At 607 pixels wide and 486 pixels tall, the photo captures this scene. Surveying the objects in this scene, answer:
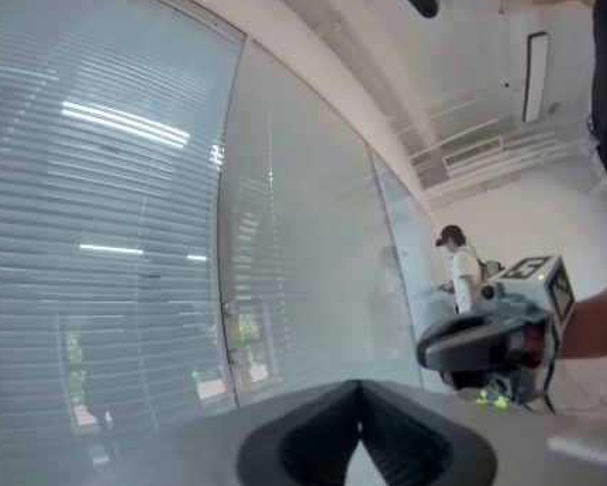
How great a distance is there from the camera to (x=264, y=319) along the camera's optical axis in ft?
1.51

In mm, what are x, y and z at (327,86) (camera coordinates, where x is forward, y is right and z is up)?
(1235, 113, 1000)

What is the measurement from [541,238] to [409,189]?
1.97 m

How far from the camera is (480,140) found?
234.5cm

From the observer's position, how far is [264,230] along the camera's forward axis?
22.01 inches

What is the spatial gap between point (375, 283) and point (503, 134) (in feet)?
10.42

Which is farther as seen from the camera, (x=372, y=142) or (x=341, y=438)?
(x=372, y=142)

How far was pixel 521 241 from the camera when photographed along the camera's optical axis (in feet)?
6.26

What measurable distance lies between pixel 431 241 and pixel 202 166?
2.43m

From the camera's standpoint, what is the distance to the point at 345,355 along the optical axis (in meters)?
0.60

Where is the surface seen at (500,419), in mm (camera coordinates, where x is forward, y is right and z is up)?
(34, 58, -53)

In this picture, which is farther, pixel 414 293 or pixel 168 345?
pixel 414 293

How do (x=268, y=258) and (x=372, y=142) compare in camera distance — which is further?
(x=372, y=142)

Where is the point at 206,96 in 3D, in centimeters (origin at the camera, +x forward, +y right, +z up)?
(56.5, -29.1, 42.5)

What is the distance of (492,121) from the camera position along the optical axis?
2.00 metres

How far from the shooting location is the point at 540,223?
177.9 centimetres

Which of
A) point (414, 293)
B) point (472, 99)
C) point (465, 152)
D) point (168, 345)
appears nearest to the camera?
point (168, 345)

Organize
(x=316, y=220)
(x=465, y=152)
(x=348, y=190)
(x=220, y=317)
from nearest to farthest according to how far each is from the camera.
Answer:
(x=220, y=317) < (x=316, y=220) < (x=348, y=190) < (x=465, y=152)

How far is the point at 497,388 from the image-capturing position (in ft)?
0.43

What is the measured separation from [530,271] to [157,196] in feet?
1.97

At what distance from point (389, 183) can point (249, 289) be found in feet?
4.83

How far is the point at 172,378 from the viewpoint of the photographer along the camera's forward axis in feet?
1.00

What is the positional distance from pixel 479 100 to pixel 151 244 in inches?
128.78
